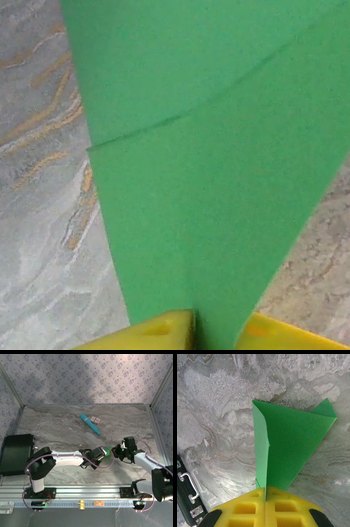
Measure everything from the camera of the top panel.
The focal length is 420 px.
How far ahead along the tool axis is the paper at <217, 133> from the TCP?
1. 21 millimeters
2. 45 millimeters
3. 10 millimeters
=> 1.
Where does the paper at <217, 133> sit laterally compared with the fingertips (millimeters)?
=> Right by 2 millimeters.
